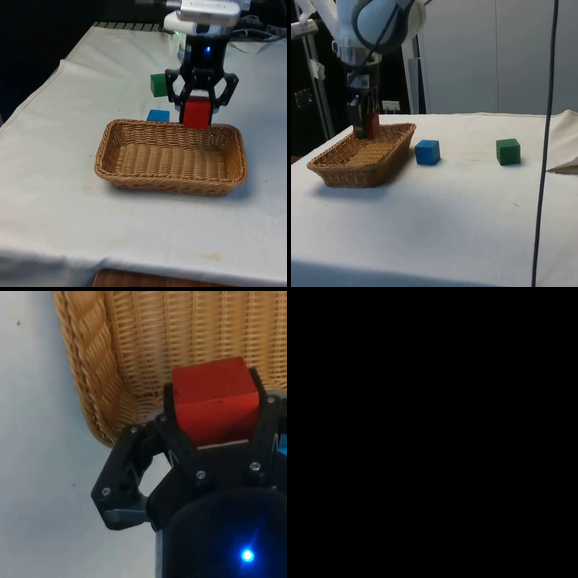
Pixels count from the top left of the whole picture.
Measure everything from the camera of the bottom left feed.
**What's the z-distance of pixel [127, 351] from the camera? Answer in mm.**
336 millimeters

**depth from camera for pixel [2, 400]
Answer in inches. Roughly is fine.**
15 inches

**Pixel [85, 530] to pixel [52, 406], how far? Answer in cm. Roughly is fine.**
17 centimeters

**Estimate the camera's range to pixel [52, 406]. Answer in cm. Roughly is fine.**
38 centimeters

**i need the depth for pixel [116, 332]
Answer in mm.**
328 millimeters

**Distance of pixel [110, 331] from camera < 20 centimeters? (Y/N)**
N

